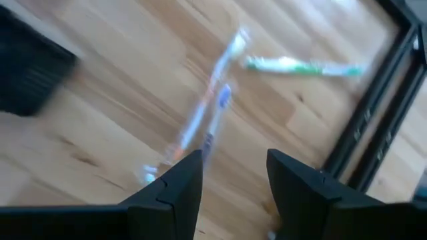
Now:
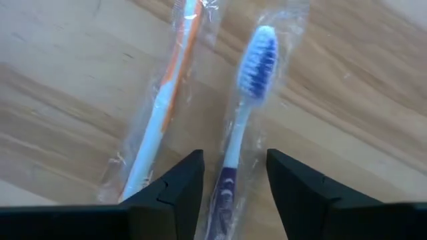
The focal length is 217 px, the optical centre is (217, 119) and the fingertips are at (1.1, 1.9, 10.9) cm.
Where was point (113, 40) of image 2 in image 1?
[181, 81]
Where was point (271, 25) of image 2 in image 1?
[229, 86]
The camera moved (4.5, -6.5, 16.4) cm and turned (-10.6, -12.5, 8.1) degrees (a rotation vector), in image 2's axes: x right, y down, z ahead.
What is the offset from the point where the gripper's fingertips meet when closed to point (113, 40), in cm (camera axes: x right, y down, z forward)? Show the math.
In image 1: (181, 81)
Lens distortion: small
With the camera's turn undone = (181, 81) rotated by (10.6, 12.5, -8.1) degrees = (220, 41)
Shift in x = 220 − 113 = 107 px
Pixels from centre = 220 − 217 = 3 px
Depth = (focal length × move right − pixels from centre × move ahead) ÷ shift = (217 × 4.5 − 3 × 16.4) ÷ 107 = (976.5 − 49.2) ÷ 107 = 927.3 ÷ 107 = 8.7 cm
Right of the camera = (x − centre x) × depth ÷ focal length = (113 − 217) × 8.7 ÷ 217 = -4.2 cm
Down from the camera = (y − centre y) × depth ÷ focal length = (40 − 119) × 8.7 ÷ 217 = -3.2 cm
From the fingertips = (right, down, depth) − fingertips = (-4.2, -3.2, 8.7) − (1.1, 1.9, 10.9) = (-5.3, -5.1, -2.2) cm
Would the fingertips close on that exact spot? no
